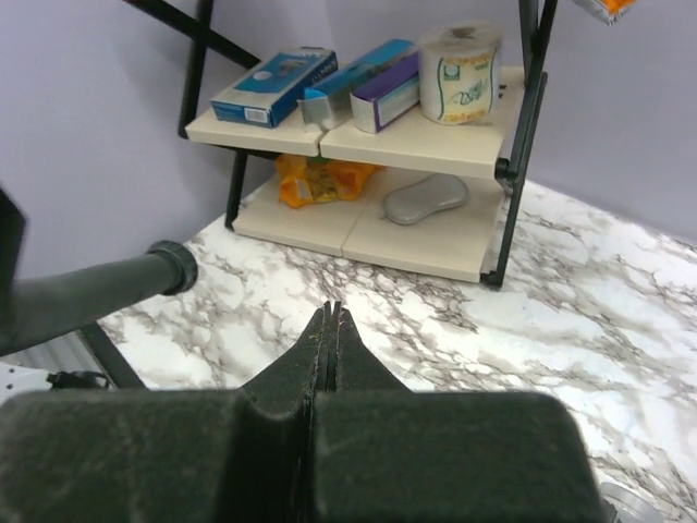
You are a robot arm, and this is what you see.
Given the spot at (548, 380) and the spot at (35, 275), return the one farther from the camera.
spot at (35, 275)
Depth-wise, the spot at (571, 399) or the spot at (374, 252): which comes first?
spot at (571, 399)
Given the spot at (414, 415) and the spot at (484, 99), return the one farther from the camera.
spot at (484, 99)
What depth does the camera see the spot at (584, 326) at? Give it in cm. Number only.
59.4
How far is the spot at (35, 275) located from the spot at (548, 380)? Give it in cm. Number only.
80.0
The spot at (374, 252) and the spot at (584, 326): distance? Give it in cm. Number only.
32.8
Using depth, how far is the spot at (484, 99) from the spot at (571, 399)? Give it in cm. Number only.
39.3
